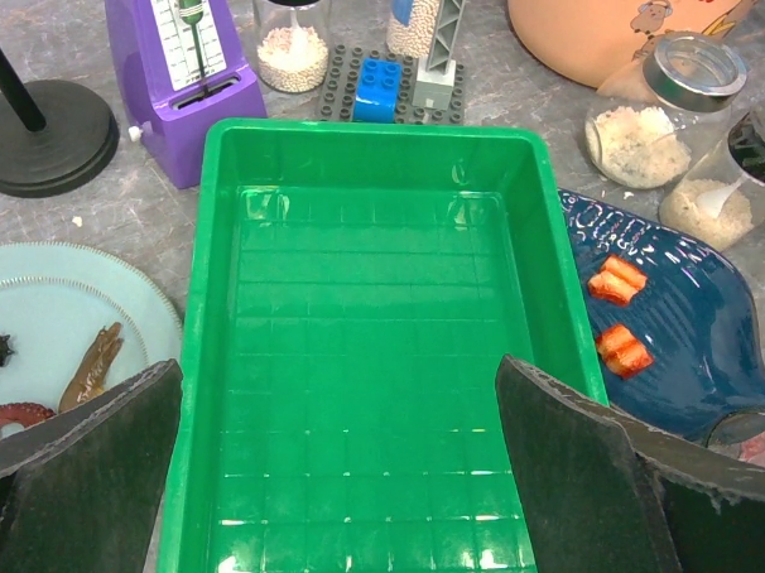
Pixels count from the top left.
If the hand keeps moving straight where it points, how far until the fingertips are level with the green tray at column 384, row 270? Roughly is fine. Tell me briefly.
Still 20 centimetres.
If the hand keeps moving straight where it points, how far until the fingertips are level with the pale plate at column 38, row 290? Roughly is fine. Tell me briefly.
Still 17 centimetres.
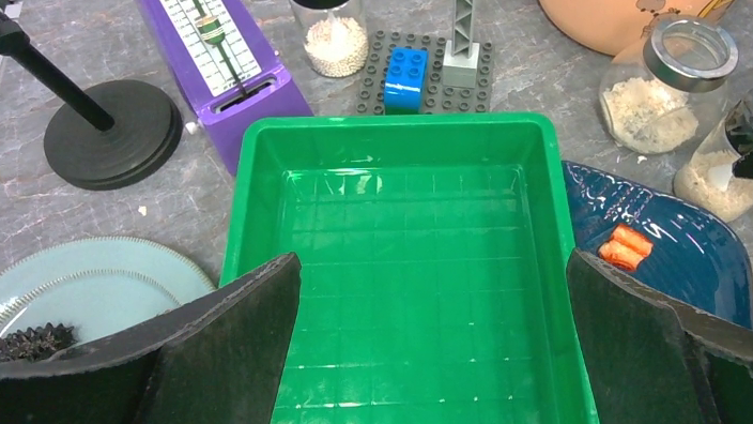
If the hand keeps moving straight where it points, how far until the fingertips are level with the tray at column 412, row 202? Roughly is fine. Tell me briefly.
Still 18 centimetres.
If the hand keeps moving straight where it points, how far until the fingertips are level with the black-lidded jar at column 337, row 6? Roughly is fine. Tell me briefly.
Still 30 centimetres.
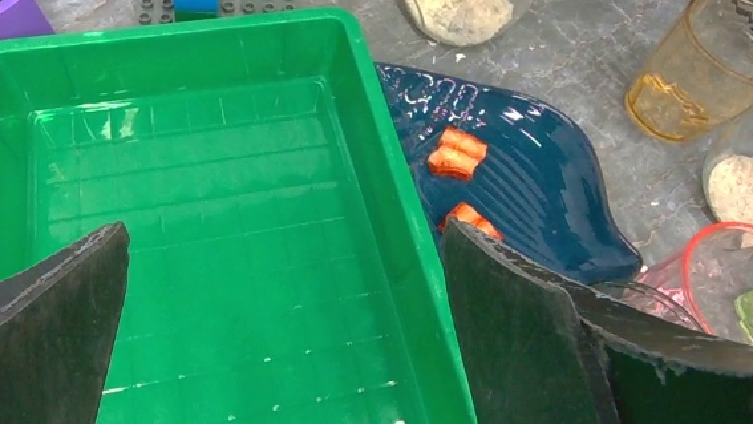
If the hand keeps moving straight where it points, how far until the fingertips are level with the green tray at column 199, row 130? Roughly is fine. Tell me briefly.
Still 20 centimetres.
